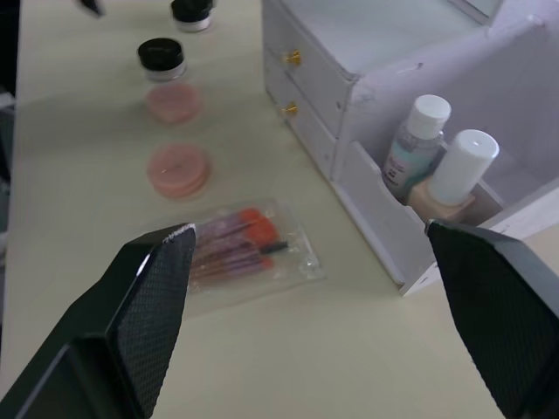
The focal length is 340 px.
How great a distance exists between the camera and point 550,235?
0.308 metres

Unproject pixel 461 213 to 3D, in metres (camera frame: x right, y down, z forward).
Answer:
(0.123, 0.006, 0.228)

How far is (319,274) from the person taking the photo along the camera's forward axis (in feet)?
0.921

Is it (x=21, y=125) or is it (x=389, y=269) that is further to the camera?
(x=21, y=125)

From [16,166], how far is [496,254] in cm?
40.7

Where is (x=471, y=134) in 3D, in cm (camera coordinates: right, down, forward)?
(11.5, -4.1, 20.1)

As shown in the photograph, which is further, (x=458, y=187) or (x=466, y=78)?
(x=466, y=78)

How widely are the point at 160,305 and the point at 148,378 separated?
0.014 meters

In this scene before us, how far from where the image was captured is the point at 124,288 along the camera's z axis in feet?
0.205

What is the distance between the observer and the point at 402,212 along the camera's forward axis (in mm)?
238

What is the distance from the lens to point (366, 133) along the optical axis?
0.899 feet

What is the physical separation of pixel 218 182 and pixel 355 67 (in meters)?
0.162

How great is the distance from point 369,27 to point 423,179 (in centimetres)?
12.1

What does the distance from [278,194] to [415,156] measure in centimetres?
12.9

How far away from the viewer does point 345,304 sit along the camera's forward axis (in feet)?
0.881

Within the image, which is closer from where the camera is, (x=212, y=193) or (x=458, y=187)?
(x=458, y=187)

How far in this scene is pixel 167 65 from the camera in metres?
0.401

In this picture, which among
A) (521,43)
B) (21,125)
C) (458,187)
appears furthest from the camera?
(21,125)

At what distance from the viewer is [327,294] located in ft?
0.892

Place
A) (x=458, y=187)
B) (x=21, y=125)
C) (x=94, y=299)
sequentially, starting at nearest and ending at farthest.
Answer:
(x=94, y=299)
(x=458, y=187)
(x=21, y=125)

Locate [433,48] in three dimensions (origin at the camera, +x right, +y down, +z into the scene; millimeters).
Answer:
(110, -109, 239)

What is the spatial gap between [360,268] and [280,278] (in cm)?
6.7

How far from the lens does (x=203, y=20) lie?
465 mm
